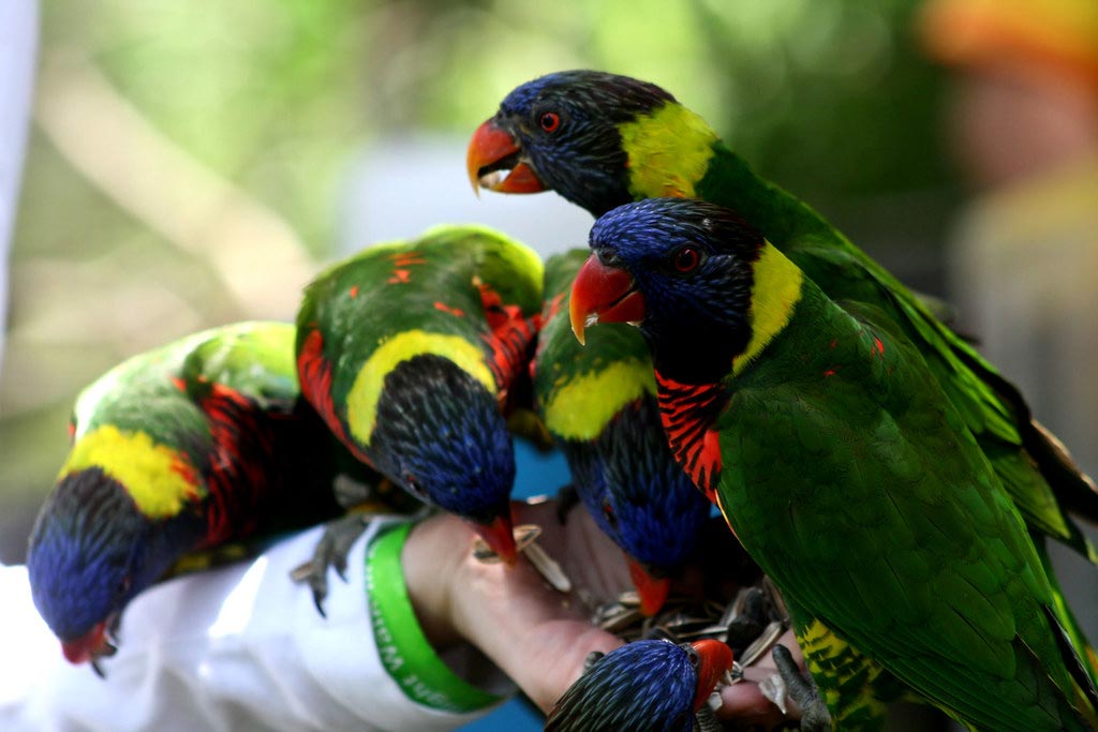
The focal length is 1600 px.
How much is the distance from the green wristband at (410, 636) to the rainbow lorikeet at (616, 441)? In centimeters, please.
9.7 cm
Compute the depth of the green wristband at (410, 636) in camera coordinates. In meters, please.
0.488 m
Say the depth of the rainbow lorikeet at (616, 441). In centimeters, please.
44.4 cm
